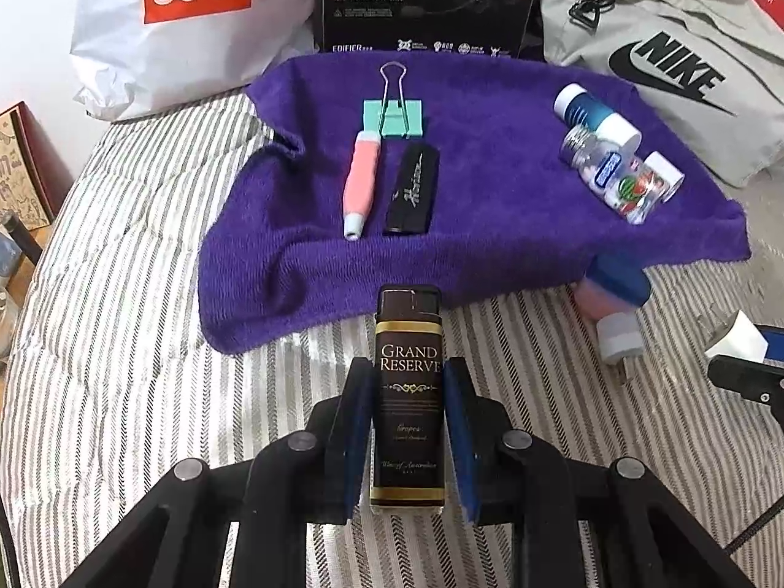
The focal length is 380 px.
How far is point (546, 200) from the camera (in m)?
0.231
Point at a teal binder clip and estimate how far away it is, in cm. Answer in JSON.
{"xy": [393, 116], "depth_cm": 24.9}
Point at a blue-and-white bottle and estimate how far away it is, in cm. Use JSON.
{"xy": [594, 116], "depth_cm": 26.0}
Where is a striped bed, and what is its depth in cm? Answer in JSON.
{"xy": [125, 337], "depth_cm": 15.8}
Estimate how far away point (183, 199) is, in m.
0.215
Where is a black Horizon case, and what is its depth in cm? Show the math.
Location: (413, 190)
Edges: (395, 186), (435, 196)
Apparent size = √((435 − 395)² + (196 − 186)²) = 41 px
Physical size ≈ 2.4 cm
Depth = focal length × physical size ÷ apparent size = 380 × 2.4 ÷ 41 = 22.2 cm
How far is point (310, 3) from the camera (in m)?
0.276
